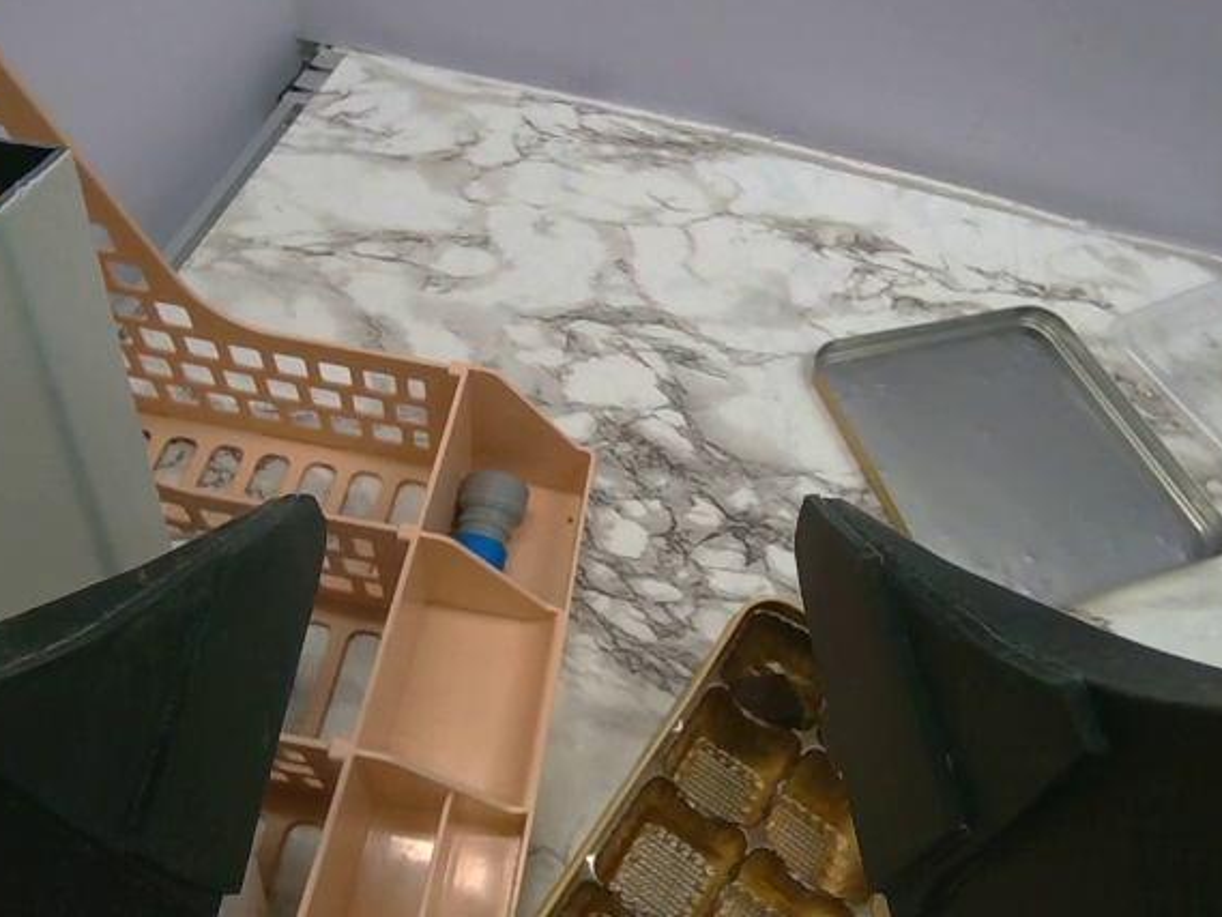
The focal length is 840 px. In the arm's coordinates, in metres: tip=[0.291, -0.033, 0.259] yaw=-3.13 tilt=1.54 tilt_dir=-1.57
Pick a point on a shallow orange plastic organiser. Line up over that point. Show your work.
Shallow orange plastic organiser: at (419, 799)
Where the gripper would land: (507, 800)
Gap right in the picture: about -0.031 m
Gap up in the picture: about -0.001 m
Picture right, in the arm's axes = (cos(yaw), sin(yaw)) = (cos(-3.13), sin(-3.13)) = (-1.000, -0.012)
Picture up, in the arm's axes = (-sin(yaw), cos(yaw)) = (0.012, -1.000)
Move = gap right * picture right + gap up * picture up = -0.031 * (-1.000, -0.012) + (-0.001) * (0.012, -1.000) = (0.031, 0.001) m
New position = tip + move = (0.291, -0.033) + (0.031, 0.001) = (0.322, -0.032) m
Length of the move = sqrt(0.031^2 + 0.001^2) = 0.031 m
Lined up already (within 0.02 m)? 0.031 >= 0.02, so no
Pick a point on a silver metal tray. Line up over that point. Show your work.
Silver metal tray: at (1001, 449)
Where the gripper would land: (507, 800)
Gap right in the picture: about 0.274 m
Gap up in the picture: about 0.203 m
Picture right, in the arm's axes = (cos(yaw), sin(yaw)) = (cos(-3.13), sin(-3.13)) = (-1.000, -0.012)
Picture up, in the arm's axes = (-sin(yaw), cos(yaw)) = (0.012, -1.000)
Move = gap right * picture right + gap up * picture up = 0.274 * (-1.000, -0.012) + 0.203 * (0.012, -1.000) = (-0.272, -0.206) m
New position = tip + move = (0.291, -0.033) + (-0.272, -0.206) = (0.019, -0.239) m
Length of the move = sqrt((-0.272)^2 + (-0.206)^2) = 0.341 m
Lined up already (within 0.02 m)? 0.341 >= 0.02, so no
